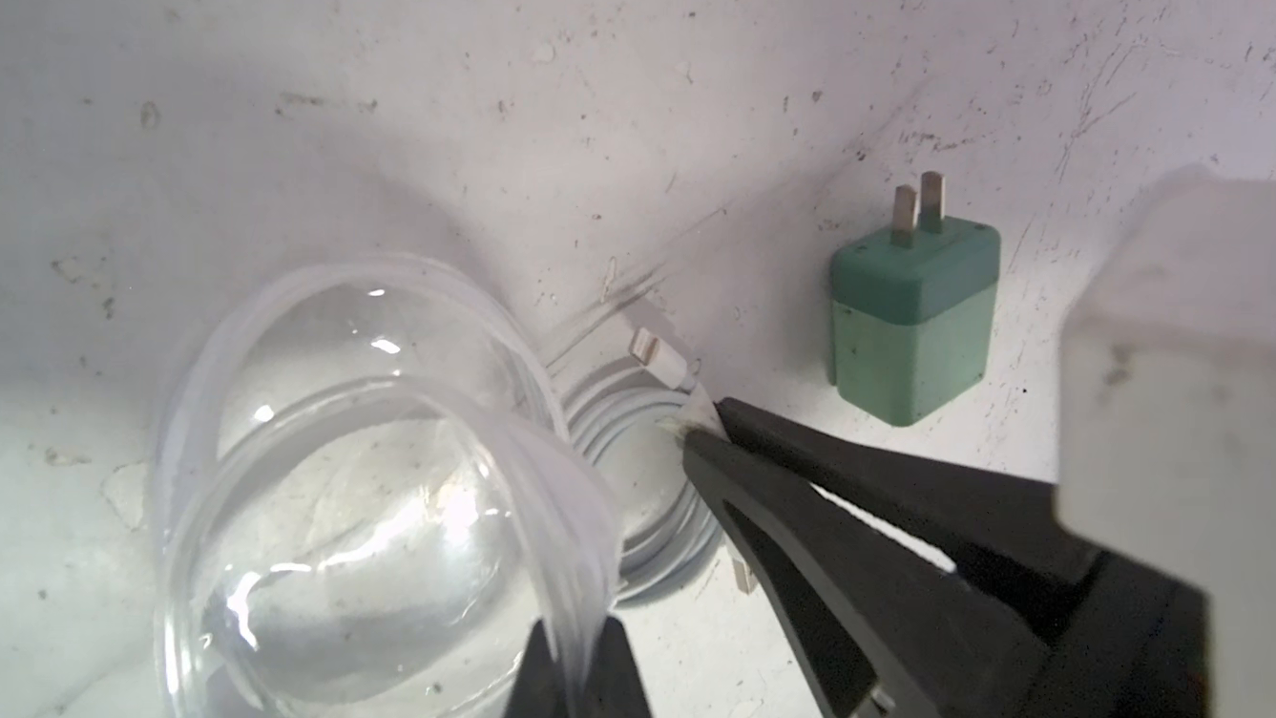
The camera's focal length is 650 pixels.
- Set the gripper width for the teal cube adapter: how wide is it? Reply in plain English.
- In reality, the teal cube adapter is 4.4 cm wide.
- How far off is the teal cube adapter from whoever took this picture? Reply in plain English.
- The depth of the teal cube adapter is 16.3 cm.
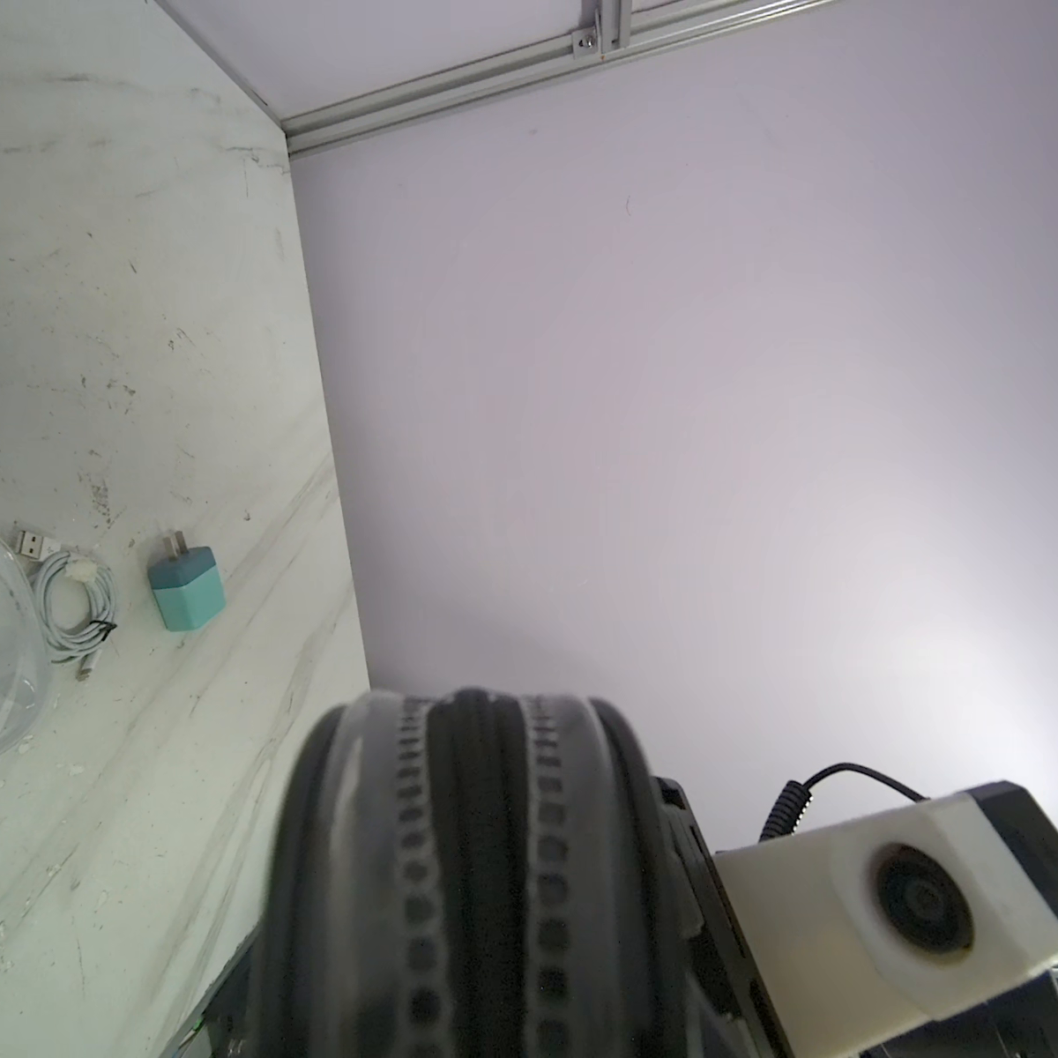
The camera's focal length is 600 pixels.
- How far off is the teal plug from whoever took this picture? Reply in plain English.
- The depth of the teal plug is 41.0 cm.
